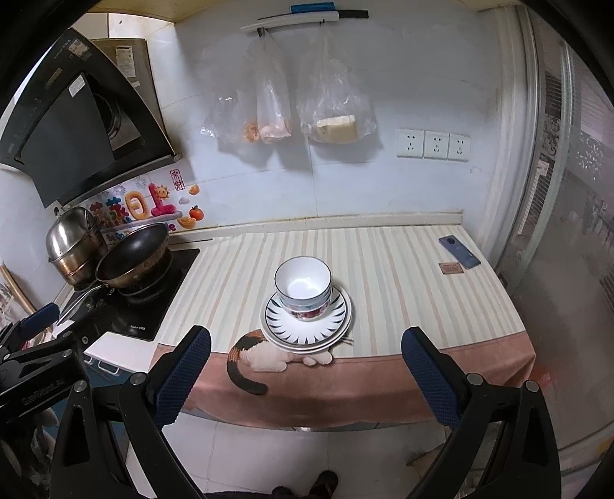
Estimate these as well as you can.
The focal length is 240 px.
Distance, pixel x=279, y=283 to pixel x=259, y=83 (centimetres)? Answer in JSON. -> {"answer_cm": 48.7}
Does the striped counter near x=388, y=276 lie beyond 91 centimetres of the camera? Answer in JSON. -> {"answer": false}
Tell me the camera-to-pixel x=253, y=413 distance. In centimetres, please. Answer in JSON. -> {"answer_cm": 46.6}
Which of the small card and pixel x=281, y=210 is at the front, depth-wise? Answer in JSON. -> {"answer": "small card"}
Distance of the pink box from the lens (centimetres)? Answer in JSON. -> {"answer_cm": null}
